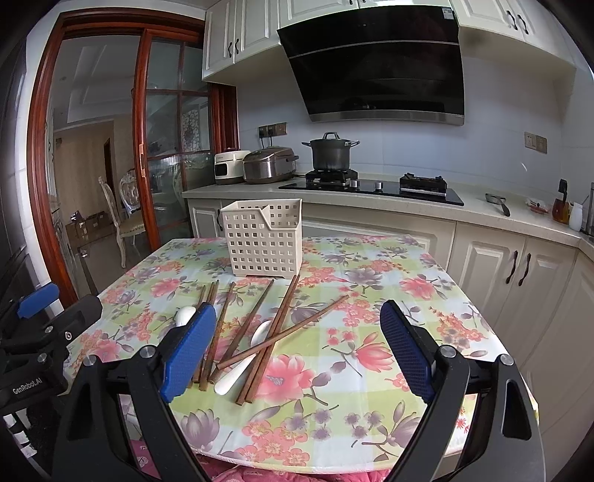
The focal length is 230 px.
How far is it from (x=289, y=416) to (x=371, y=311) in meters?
0.218

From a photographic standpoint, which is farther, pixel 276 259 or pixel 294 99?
pixel 294 99

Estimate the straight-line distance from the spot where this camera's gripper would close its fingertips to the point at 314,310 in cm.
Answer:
24.7

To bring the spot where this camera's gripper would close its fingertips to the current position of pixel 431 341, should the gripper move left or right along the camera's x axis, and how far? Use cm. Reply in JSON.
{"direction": "right", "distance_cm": 5.3}

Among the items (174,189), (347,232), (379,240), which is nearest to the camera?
(379,240)

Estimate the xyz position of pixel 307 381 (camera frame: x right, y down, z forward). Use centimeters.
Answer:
(1.1, 16.2, 23.7)

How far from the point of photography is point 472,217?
58.4 centimetres

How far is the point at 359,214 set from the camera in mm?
827

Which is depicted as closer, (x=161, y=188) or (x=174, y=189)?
(x=161, y=188)

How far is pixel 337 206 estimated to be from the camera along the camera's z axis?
86.1 cm

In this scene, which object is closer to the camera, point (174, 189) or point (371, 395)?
point (371, 395)

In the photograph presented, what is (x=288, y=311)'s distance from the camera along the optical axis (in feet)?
1.205

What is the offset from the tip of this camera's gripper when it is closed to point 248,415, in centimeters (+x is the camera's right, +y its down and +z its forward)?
(-5.5, 14.7, 6.3)

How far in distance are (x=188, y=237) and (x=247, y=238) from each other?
1448mm

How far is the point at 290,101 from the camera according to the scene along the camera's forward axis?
4.493 feet

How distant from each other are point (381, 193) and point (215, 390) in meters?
0.813

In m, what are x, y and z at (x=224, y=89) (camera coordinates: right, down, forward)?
(-0.616, -1.305, 1.520)

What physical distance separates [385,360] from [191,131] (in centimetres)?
185.5

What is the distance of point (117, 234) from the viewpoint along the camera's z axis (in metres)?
2.032

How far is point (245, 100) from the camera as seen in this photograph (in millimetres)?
1551

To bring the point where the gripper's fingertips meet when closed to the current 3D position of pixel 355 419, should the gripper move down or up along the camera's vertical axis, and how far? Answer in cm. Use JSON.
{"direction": "down", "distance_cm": 14.5}

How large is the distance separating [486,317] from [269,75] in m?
1.949

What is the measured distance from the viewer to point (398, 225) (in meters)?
0.760

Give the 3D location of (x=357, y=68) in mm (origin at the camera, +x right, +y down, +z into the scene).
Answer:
(299, -891, 875)

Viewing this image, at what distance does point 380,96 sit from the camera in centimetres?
95.7

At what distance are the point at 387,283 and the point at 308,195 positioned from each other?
0.554 m

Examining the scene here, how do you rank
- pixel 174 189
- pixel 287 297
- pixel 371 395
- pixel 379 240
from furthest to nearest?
pixel 174 189
pixel 379 240
pixel 287 297
pixel 371 395
